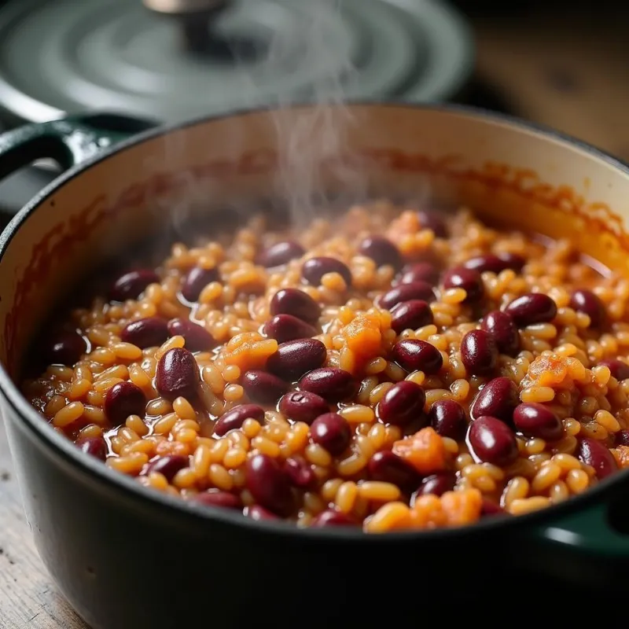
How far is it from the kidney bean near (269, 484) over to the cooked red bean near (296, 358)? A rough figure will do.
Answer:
Approximately 50 mm.
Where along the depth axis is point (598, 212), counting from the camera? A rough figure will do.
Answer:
Approximately 409 mm.
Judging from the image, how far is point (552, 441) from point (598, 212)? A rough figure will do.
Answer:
Approximately 100 mm.
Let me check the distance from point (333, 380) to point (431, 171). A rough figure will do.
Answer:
Approximately 122 mm.
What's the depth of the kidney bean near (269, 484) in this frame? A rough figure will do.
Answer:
Approximately 313 mm.
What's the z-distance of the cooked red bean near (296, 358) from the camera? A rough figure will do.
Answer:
Approximately 354 mm.
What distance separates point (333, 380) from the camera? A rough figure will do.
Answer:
Approximately 345 mm.
